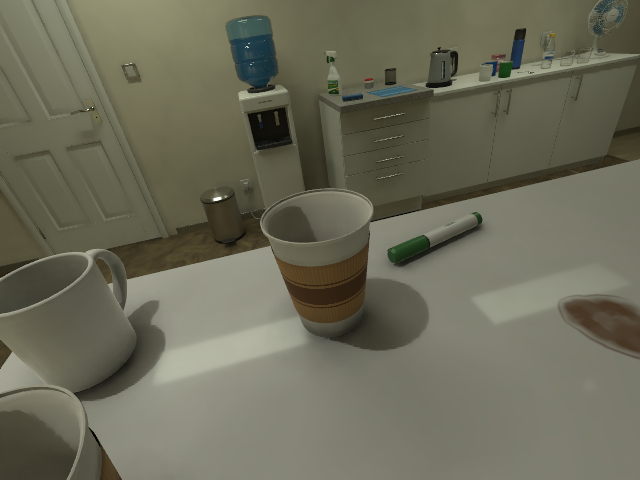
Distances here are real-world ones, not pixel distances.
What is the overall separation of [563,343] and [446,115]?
2325mm

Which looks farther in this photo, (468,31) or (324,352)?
(468,31)

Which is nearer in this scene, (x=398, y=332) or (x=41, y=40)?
(x=398, y=332)

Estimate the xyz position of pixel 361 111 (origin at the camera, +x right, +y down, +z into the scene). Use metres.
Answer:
(0.253, -0.784, 2.019)

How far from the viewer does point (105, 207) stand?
249.5 cm

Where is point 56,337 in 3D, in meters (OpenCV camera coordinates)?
(-0.199, 0.074, 0.250)

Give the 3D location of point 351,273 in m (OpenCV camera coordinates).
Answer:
(0.024, 0.026, 0.256)

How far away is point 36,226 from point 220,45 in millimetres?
1880

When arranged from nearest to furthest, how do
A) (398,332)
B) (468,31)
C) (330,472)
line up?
(330,472) < (398,332) < (468,31)

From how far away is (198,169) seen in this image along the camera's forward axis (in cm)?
251.4

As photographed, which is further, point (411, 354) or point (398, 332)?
point (398, 332)

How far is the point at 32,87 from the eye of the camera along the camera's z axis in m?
2.041

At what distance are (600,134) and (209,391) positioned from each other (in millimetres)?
3495

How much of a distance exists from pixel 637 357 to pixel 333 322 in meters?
0.228

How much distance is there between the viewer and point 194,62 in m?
2.169

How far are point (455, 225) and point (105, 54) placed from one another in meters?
2.487

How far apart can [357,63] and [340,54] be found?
0.142 metres

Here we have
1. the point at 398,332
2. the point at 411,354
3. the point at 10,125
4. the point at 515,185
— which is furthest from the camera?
the point at 515,185

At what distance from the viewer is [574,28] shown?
2643 millimetres

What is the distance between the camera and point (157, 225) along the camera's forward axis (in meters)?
2.641

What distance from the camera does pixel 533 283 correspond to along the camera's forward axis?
0.322m

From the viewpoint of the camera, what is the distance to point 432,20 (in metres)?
2.373

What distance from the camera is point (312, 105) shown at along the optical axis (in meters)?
2.474
